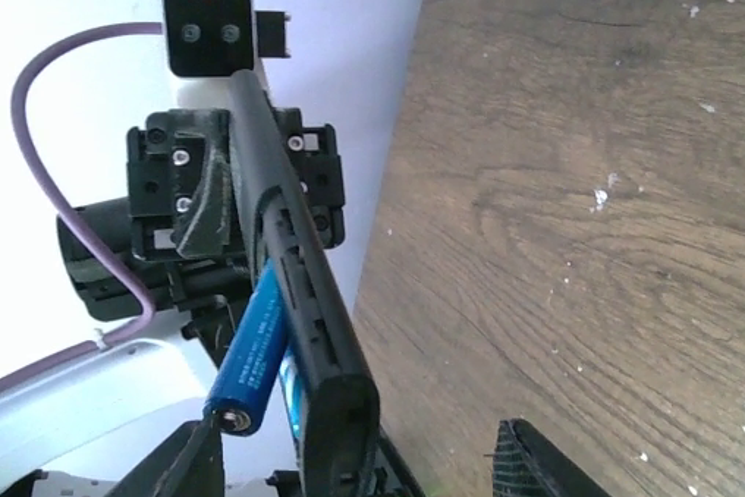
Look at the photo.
the bright-blue cylindrical battery at <244, 386> lateral side: left
